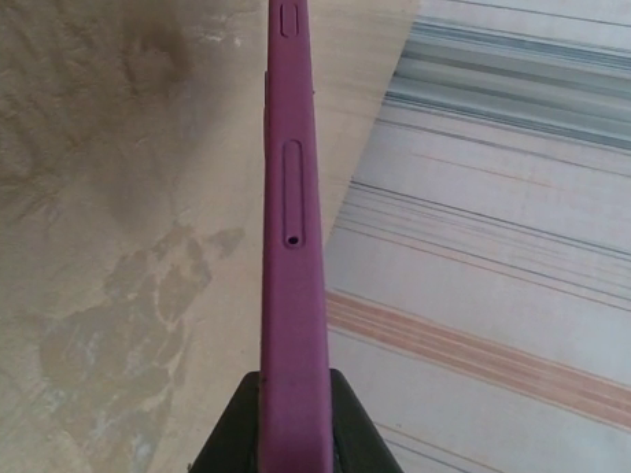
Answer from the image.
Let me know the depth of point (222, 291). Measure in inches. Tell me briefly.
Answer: Close to 9.3 in.
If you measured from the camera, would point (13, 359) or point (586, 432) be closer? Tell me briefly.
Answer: Point (13, 359) is closer.
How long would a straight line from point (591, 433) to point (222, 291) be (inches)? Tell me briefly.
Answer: Approximately 12.0 in.
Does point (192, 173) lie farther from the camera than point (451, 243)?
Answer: nope
